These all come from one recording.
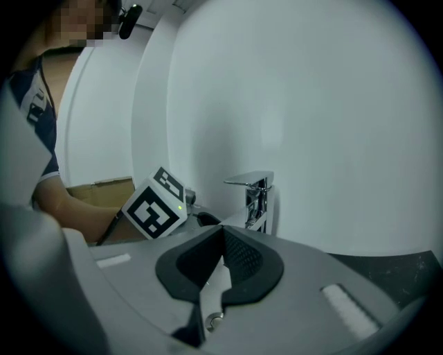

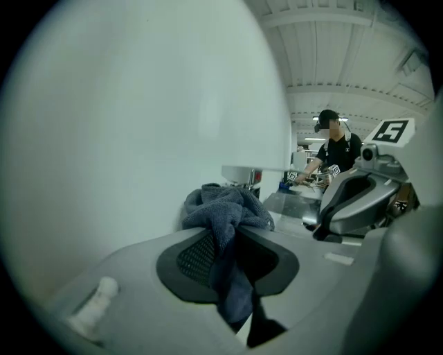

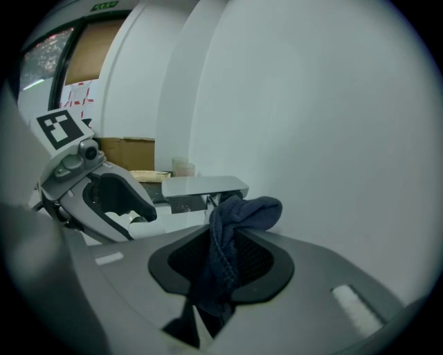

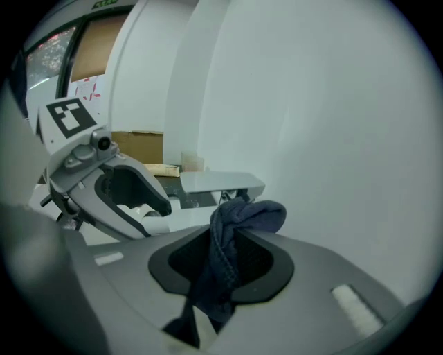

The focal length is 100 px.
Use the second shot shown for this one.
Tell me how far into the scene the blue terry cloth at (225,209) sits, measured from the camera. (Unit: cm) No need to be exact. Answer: about 10 centimetres
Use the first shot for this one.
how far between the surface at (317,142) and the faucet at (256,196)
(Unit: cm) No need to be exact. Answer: about 15 centimetres
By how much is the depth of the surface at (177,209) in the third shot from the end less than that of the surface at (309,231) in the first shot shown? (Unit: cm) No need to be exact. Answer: 4 centimetres
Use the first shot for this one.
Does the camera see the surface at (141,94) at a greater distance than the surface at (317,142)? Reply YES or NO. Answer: YES
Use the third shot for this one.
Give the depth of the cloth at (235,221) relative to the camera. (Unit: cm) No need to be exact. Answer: about 10 centimetres
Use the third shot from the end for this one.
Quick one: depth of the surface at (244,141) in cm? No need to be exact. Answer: about 26 centimetres
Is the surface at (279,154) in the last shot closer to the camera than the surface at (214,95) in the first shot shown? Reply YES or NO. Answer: YES
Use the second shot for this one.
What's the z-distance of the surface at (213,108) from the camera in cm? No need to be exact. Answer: about 16 centimetres
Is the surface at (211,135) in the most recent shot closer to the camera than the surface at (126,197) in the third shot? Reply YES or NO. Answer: NO
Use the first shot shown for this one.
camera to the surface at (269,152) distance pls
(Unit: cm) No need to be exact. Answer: about 21 centimetres
